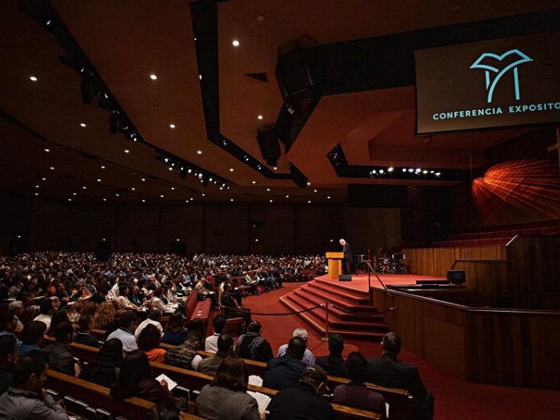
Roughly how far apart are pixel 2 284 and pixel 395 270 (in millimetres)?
13070

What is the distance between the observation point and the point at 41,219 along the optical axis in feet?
84.6

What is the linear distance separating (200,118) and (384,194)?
8.79 metres

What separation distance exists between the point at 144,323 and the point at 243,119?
6.53 m

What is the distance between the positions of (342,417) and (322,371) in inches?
11.7

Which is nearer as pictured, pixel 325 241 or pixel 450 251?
pixel 450 251

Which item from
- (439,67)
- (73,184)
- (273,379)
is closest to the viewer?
(273,379)

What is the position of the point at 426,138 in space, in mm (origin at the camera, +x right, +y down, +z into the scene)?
(4726, -2292, 10965)

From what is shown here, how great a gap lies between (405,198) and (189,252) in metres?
18.3

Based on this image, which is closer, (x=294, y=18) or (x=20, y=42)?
(x=294, y=18)

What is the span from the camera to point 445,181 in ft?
44.0

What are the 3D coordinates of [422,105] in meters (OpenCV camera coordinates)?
(1.92, -1.41, 4.58)

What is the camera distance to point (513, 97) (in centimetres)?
429

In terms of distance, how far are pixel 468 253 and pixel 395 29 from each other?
7495 mm

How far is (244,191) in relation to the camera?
21.6 metres

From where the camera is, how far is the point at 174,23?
18.0 feet

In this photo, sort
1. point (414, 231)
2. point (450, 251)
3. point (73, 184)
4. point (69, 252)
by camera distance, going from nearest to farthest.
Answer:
point (450, 251)
point (414, 231)
point (73, 184)
point (69, 252)

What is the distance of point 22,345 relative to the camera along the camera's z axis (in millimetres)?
3129

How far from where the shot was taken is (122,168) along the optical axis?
16128 millimetres

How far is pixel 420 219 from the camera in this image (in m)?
14.4

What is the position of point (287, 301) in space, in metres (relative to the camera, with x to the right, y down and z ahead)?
(0.25, 2.95, 10.91)

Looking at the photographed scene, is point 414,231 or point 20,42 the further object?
point 414,231

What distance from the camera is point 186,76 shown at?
7.26 meters
